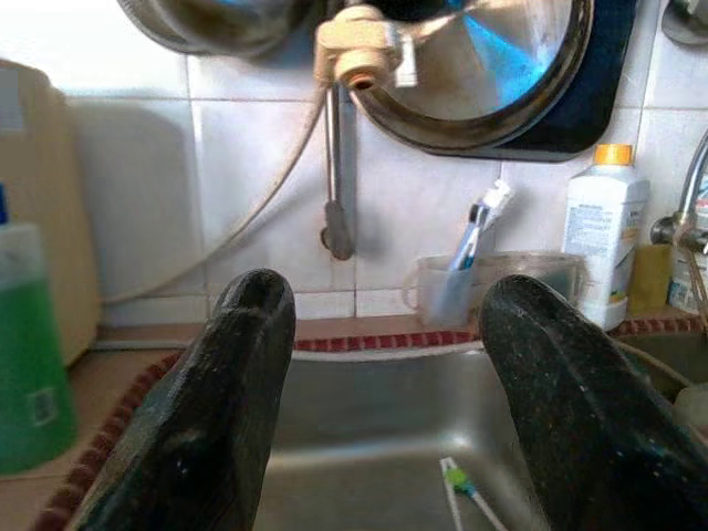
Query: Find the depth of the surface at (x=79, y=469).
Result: 12.5in
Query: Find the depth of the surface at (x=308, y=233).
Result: 21.8in
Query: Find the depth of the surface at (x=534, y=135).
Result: 20.6in
